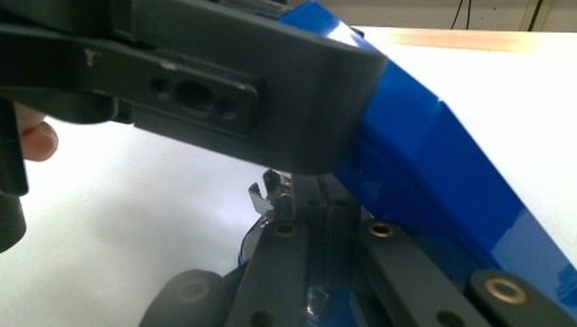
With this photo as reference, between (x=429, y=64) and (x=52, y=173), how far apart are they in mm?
317

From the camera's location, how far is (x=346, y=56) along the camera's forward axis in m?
0.04

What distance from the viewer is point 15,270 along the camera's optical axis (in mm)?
163

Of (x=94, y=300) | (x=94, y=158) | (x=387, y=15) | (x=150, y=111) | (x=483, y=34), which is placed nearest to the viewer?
(x=150, y=111)

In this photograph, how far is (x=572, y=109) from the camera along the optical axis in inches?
6.95

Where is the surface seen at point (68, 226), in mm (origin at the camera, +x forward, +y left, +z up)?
(182, 136, -39)

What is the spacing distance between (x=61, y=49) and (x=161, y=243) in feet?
0.45

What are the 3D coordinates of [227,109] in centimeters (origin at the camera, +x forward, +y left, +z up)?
(4.7, 1.0, 0.8)

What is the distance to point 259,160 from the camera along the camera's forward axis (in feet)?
0.17

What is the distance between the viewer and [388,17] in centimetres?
122.9

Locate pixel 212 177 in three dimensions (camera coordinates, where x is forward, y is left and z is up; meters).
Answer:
(0.191, 0.049, -0.010)

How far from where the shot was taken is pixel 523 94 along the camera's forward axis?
0.641 feet

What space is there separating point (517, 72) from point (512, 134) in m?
0.07

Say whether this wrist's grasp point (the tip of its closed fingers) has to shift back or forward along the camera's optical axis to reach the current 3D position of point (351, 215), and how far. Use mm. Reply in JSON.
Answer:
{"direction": "back", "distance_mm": 39}

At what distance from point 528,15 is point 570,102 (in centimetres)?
119.9

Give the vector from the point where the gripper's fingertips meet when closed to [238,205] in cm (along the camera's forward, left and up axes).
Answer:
(5.7, 3.7, -1.7)

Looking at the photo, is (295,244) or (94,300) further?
(94,300)

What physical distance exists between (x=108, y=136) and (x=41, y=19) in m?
0.25

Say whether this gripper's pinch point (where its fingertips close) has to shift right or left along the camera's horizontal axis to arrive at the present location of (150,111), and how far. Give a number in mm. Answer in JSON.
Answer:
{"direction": "left", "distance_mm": 32}

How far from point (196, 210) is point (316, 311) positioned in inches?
4.04

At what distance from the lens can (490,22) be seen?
3.617ft

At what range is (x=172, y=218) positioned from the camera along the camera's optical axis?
0.17 m

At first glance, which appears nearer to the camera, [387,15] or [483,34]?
[483,34]

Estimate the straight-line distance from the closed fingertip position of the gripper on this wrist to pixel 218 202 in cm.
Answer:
8.1

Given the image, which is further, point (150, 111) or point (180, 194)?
point (180, 194)

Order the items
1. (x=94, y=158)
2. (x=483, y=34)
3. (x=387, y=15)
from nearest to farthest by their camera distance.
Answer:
(x=94, y=158) → (x=483, y=34) → (x=387, y=15)

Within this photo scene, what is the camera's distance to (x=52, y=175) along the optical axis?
229 mm
